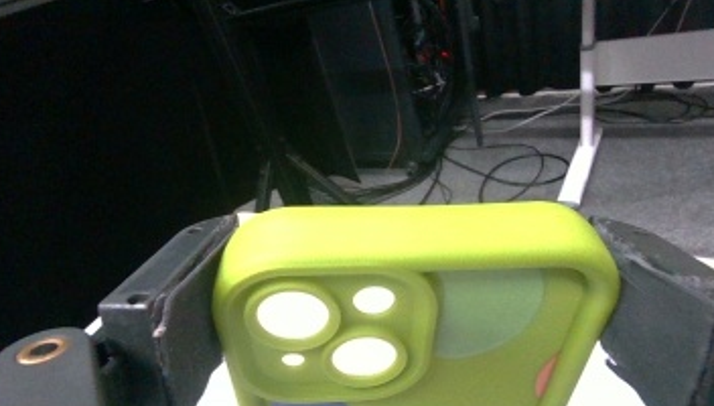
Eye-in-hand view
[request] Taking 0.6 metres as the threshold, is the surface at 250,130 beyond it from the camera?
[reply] yes
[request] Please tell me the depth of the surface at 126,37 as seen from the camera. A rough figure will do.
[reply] 1.2 metres
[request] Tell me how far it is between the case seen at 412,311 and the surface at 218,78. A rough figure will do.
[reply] 1.5 metres
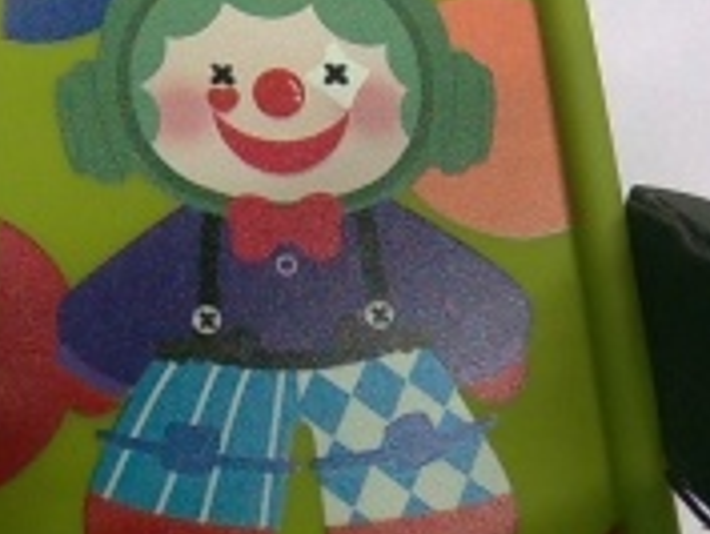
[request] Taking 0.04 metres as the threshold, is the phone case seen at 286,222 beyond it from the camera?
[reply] yes
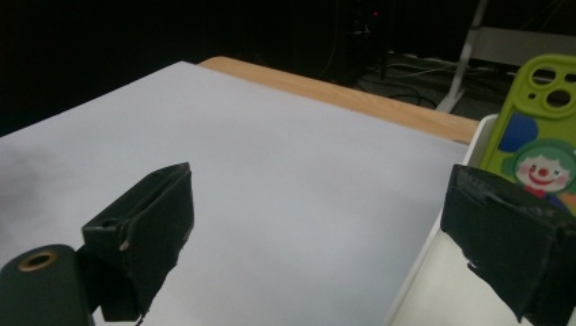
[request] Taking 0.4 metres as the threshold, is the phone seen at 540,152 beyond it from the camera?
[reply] no
